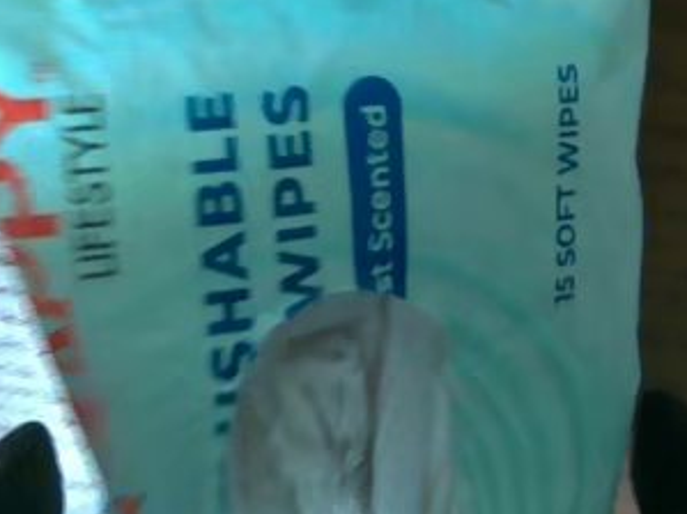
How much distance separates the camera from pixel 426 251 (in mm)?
71

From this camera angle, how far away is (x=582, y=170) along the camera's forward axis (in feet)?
0.239

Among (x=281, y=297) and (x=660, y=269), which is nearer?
(x=281, y=297)

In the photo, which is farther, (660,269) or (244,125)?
(660,269)

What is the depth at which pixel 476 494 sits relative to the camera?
0.079m

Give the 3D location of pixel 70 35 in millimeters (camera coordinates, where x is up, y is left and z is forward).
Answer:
(18, 23, 60)

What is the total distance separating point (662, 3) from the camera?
0.084 metres

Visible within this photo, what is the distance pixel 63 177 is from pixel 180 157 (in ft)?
0.033

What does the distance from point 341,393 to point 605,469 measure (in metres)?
0.032

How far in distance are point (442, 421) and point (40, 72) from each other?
5.0 cm

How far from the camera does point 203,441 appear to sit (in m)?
0.073

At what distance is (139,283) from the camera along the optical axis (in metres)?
0.067

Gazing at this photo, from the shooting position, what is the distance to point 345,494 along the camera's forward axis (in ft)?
0.246

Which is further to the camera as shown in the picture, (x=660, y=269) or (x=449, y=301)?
(x=660, y=269)

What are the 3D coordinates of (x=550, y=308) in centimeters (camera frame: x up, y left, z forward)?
(-0.5, -2.1, 7.6)

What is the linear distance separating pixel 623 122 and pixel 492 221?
0.017 m

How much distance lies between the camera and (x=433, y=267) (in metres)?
0.072

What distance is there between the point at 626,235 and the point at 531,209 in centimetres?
1.2

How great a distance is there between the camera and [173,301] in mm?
68

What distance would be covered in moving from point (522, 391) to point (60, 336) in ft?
0.149

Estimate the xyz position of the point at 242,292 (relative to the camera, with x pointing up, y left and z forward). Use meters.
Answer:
(-0.003, 0.009, 0.069)
